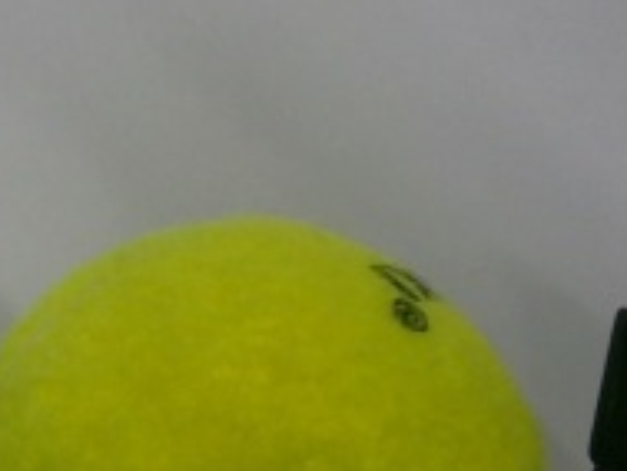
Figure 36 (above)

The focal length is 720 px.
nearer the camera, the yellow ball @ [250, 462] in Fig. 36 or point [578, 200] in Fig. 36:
The yellow ball @ [250, 462] in Fig. 36.
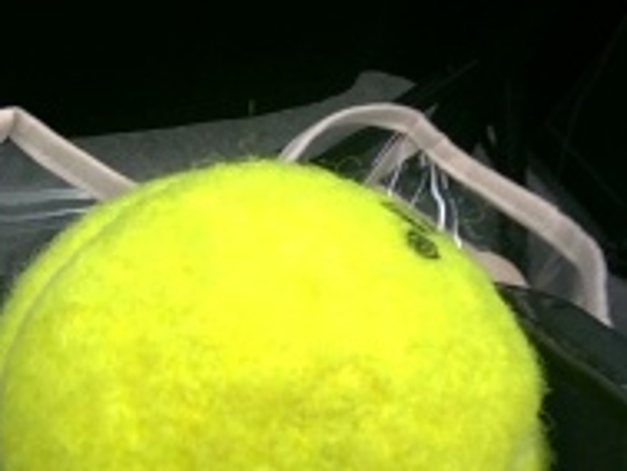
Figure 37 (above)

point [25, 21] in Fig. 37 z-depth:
1.07 m.
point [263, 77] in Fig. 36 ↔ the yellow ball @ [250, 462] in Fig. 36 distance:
0.09 m.
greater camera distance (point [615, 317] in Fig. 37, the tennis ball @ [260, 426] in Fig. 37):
Point [615, 317] in Fig. 37.
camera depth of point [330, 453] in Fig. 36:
0.07 m.
